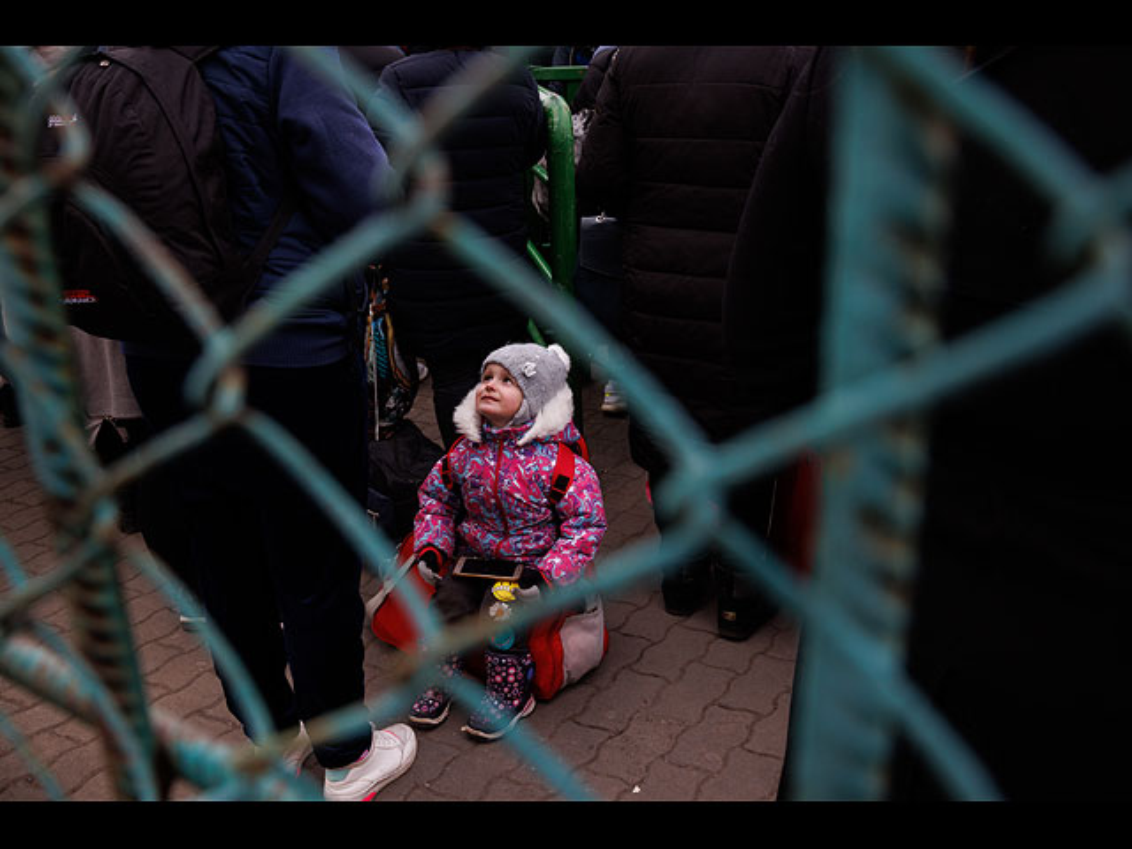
1. What is the longest measurement of the girl's boot located at (503,694)?
0.20 metres.
2. Before I do anything, I need to know how wide the black boot located at (740,605) is.
0.12 metres.
3. What's the actual width across the gray knit hat?
0.19 metres.
